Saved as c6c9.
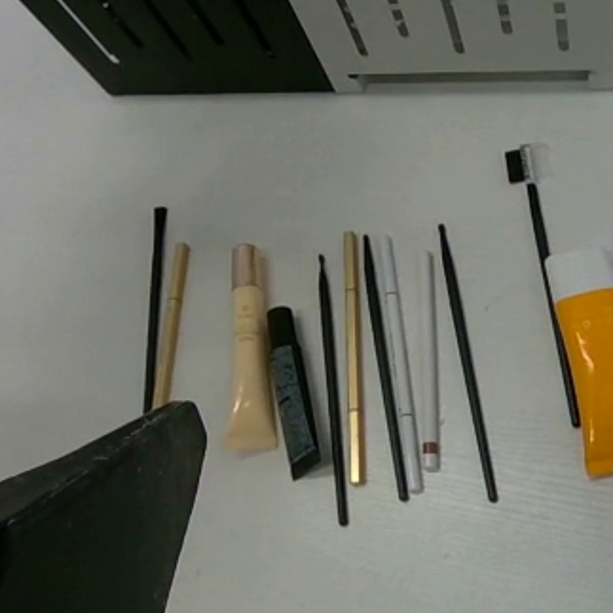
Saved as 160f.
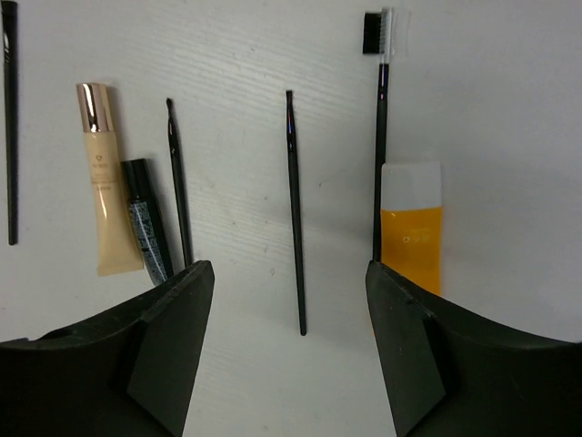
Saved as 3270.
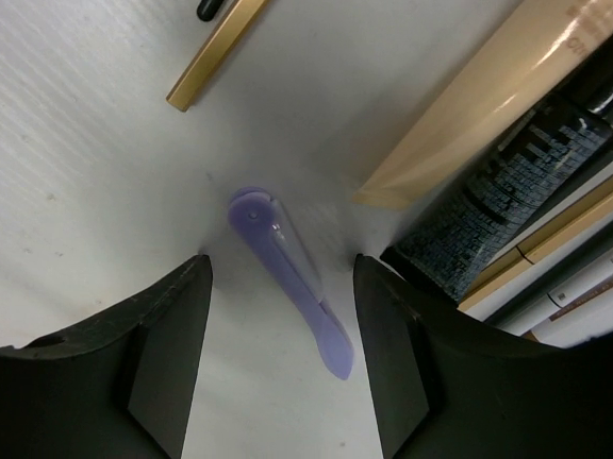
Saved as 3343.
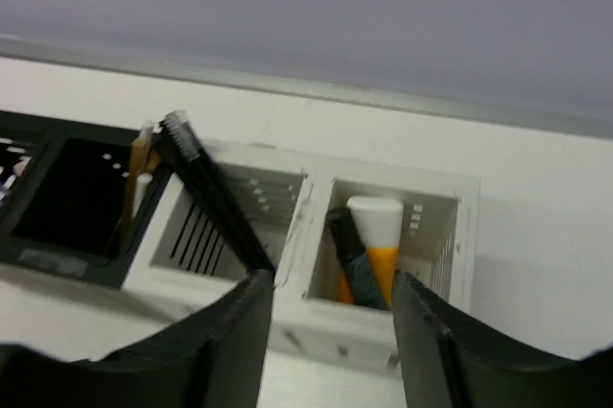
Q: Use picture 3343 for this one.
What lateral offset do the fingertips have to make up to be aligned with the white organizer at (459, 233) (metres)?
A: Roughly 0.071 metres right.
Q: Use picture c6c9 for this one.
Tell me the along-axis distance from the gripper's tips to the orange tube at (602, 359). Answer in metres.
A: Roughly 0.144 metres ahead of the tips.
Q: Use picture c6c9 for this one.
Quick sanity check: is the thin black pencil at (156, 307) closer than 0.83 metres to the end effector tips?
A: yes
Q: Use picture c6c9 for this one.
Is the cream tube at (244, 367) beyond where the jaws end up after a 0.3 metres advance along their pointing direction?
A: no
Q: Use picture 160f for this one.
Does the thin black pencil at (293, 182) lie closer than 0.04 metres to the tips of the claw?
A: no
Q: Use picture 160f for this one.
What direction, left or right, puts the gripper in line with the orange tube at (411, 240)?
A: Going by the photo, right.
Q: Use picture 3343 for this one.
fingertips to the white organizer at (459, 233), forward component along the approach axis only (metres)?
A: I'd say 0.062 metres.
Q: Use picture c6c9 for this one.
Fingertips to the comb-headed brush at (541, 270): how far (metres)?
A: Distance is 0.279 metres.
